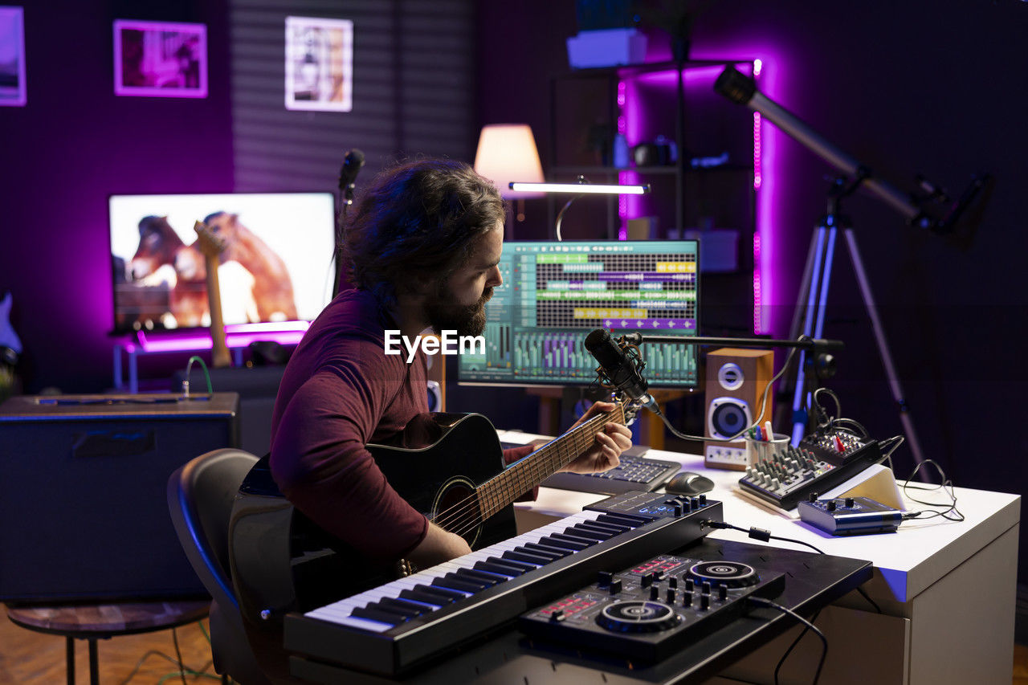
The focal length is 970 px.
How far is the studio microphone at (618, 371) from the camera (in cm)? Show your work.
Opposite edges: (603, 328), (635, 403)
Actual span parallel to the image plane ≈ 15.7 cm
Apparent span = sqrt((635 - 603)^2 + (403 - 328)^2) = 82 px
Depth = focal length * actual span / apparent span = 970 * 15.7 / 82 = 185.7 cm
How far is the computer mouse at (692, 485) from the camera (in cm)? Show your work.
Opposite edges: (667, 483), (713, 488)
Actual span parallel to the image plane ≈ 9.7 cm
Apparent span = sqrt((713 - 667)^2 + (488 - 483)^2) = 46 px
Depth = focal length * actual span / apparent span = 970 * 9.7 / 46 = 204.5 cm
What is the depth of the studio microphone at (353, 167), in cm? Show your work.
Opposite edges: (356, 149), (344, 190)
Actual span parallel to the image plane ≈ 10.6 cm
Apparent span = sqrt((356 - 344)^2 + (190 - 149)^2) = 43 px
Depth = focal length * actual span / apparent span = 970 * 10.6 / 43 = 239.1 cm
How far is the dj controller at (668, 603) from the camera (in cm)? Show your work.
Opposite edges: (521, 624), (784, 578)
Actual span parallel to the image plane ≈ 31.9 cm
Apparent span = sqrt((784 - 521)^2 + (624 - 578)^2) = 267 px
Depth = focal length * actual span / apparent span = 970 * 31.9 / 267 = 115.9 cm
